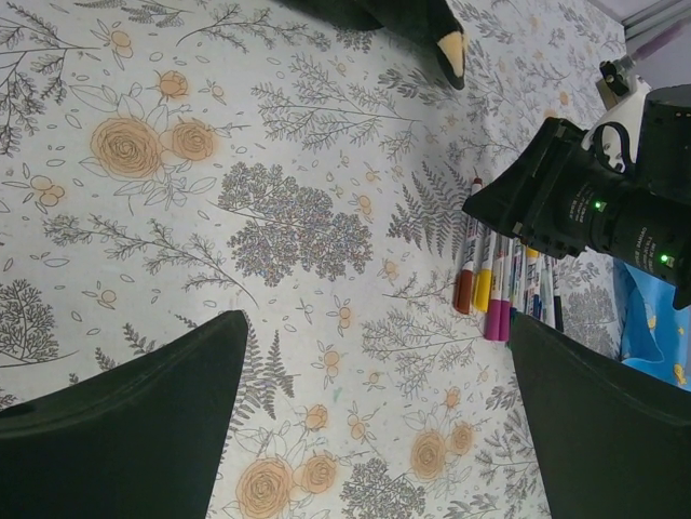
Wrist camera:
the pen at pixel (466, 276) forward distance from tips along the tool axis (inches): 7.8
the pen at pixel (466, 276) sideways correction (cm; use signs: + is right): 7.8
